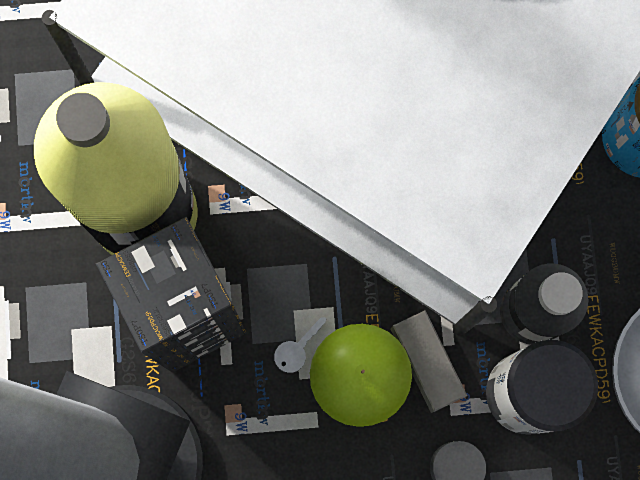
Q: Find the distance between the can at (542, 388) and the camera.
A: 951 millimeters
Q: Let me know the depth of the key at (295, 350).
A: 1072 millimeters
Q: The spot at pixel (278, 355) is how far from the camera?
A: 1071 millimeters
